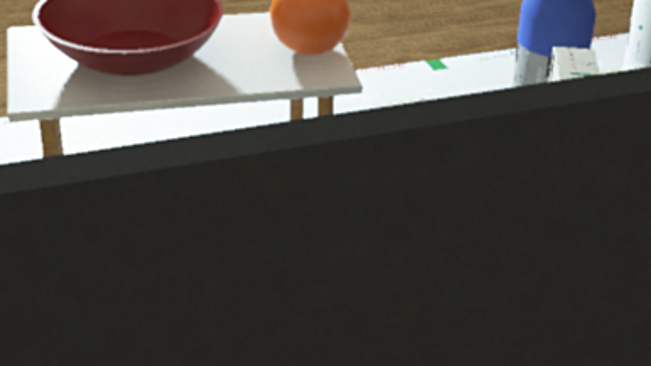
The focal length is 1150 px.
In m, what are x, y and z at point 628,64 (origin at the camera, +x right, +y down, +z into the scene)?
(0.375, -0.147, 1.402)

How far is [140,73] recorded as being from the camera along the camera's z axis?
847 mm

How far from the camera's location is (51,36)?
32.73 inches

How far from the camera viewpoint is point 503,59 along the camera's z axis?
57.64 inches

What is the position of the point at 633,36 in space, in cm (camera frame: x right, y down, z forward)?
(37.5, -18.0, 138.0)

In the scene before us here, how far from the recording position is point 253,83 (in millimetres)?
859

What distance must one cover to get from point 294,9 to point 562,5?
36.1cm

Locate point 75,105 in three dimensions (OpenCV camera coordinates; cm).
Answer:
(-17.3, -5.4, 82.5)

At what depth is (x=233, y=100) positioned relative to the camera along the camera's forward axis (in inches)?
33.28

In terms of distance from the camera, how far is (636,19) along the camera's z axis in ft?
4.485

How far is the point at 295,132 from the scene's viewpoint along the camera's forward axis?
17.68 inches

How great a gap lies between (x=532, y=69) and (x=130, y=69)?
47.4 cm

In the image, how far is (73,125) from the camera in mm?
1300

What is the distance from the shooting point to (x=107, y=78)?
0.860 m
